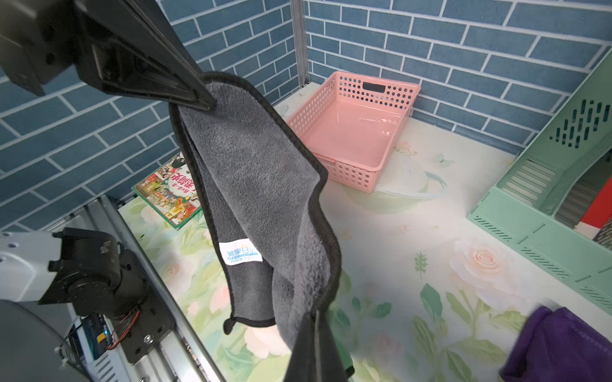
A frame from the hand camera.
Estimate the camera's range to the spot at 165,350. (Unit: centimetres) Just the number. 33.2
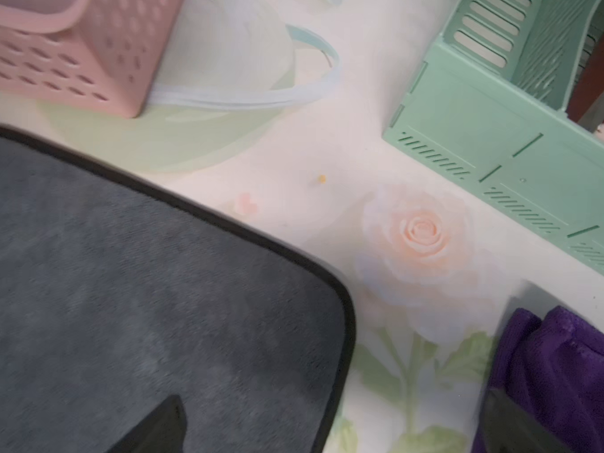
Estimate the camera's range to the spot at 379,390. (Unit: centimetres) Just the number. 19.6
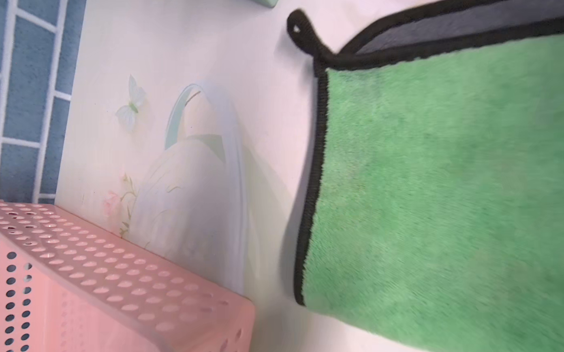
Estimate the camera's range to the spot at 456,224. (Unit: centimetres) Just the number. 13.1
